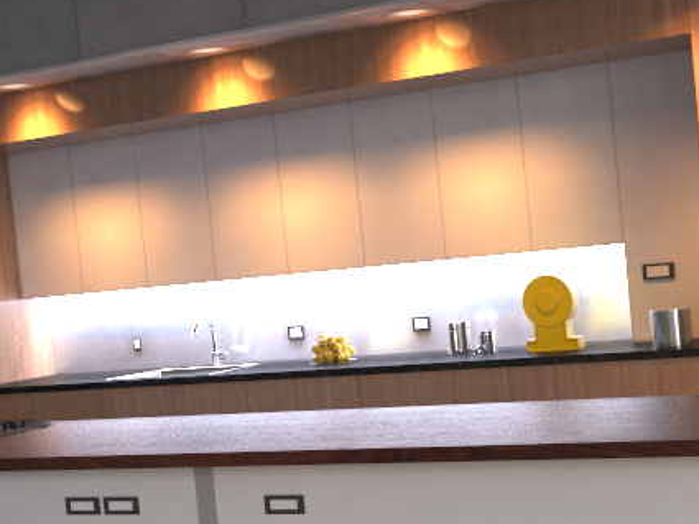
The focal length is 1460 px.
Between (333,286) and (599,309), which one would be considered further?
(333,286)

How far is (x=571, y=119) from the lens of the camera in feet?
23.9

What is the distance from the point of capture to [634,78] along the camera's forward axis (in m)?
7.12

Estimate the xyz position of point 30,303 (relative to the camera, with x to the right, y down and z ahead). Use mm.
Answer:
(-1991, 259, 9126)

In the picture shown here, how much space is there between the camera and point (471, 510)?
15.5 feet

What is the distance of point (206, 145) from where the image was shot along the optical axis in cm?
835

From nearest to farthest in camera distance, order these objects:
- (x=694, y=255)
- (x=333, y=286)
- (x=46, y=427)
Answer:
(x=46, y=427) < (x=694, y=255) < (x=333, y=286)

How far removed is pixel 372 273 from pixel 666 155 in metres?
1.87

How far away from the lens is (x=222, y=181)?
8.30 meters

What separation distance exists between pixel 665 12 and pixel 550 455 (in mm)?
2766

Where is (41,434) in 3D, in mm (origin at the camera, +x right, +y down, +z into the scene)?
(-1328, 747, 6295)

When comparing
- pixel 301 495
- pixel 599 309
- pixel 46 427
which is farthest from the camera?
pixel 599 309

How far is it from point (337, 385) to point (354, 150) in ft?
4.38

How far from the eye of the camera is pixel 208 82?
302 inches

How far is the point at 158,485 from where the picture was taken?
17.5 feet

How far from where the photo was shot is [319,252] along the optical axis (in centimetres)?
802

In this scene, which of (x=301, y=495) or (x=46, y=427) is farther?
(x=46, y=427)

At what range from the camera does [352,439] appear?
504 cm

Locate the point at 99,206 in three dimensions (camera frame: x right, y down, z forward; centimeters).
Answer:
(-149, -33, 873)

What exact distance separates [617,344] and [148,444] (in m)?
2.68

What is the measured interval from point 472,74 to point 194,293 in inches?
95.6

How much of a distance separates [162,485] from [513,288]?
9.68ft

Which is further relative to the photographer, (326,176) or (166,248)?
(166,248)
